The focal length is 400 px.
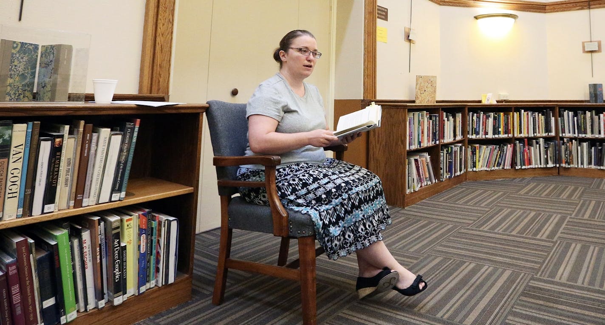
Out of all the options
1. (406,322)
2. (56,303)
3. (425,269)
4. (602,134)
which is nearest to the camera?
(56,303)

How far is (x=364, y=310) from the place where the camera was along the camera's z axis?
1.65 m

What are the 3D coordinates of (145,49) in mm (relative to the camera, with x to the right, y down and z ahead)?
(-791, -566, 2010)

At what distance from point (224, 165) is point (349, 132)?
0.50 m

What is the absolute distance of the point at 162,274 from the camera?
62.5 inches

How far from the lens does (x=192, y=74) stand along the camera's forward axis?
2.50 m

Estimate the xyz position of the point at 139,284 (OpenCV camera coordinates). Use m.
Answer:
(-0.61, 0.46, 1.51)

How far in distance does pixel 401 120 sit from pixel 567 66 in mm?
3295

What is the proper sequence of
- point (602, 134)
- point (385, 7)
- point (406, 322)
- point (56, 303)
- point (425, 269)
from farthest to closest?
point (602, 134)
point (385, 7)
point (425, 269)
point (406, 322)
point (56, 303)

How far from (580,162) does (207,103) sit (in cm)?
504

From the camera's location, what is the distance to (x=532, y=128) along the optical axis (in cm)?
499

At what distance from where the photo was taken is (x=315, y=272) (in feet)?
4.73

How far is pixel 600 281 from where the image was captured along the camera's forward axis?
1.92 metres

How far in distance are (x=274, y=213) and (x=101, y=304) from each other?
2.20 ft

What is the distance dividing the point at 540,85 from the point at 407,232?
3.85m

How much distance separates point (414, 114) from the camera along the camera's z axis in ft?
12.0

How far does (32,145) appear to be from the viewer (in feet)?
3.93

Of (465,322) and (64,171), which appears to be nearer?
(64,171)

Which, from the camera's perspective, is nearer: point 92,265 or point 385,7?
point 92,265

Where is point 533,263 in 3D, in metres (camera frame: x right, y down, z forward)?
(1.25, 0.54, 2.16)

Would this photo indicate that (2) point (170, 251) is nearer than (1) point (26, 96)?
No

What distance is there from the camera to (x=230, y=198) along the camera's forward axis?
66.7 inches

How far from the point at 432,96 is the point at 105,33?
328 cm
